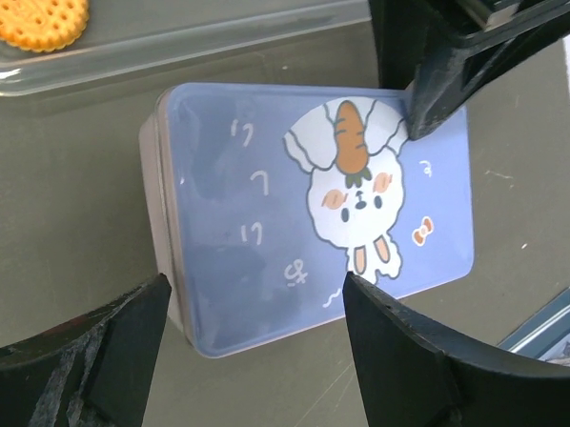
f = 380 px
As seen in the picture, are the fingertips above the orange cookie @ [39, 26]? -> no
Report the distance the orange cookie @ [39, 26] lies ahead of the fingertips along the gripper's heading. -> 9.1 centimeters
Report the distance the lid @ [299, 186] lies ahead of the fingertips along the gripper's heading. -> 5.1 centimeters
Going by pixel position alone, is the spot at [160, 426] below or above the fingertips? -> below
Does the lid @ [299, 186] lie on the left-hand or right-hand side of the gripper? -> right
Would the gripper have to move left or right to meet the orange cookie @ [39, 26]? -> left
